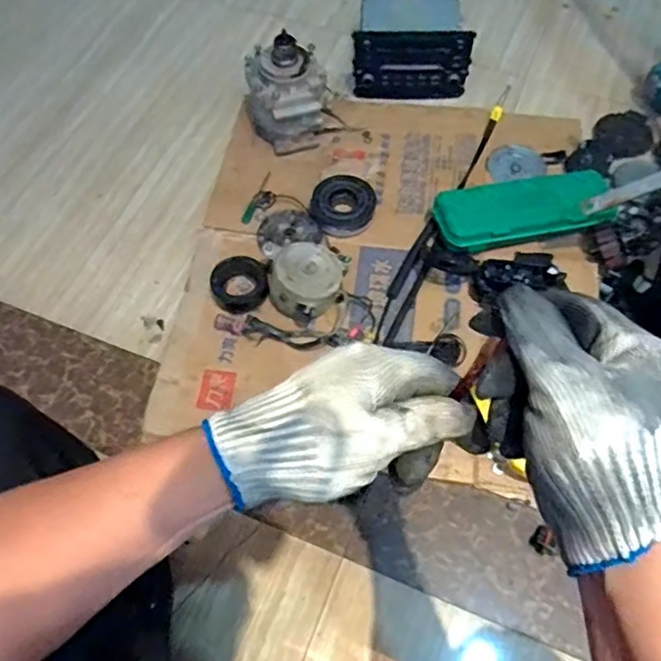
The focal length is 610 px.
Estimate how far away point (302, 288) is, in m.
0.870
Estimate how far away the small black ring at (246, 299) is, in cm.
93.6
